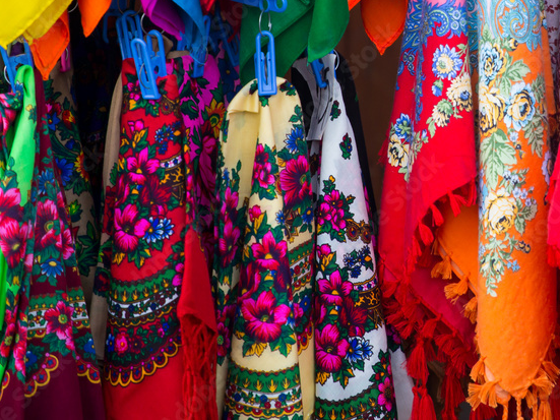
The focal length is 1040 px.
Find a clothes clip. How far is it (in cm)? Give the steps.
Position in the image: (148, 63)
Endpoints: (148, 32), (149, 99)
Apparent size = √((149 - 148)² + (99 - 32)²) = 67 px
Actual size ≈ 6.3 cm
Distance from the camera = focal length × actual size / apparent size = 1040 × 6.3 / 67 = 97.8 cm
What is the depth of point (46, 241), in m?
0.92
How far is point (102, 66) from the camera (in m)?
1.06
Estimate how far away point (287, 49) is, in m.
1.01
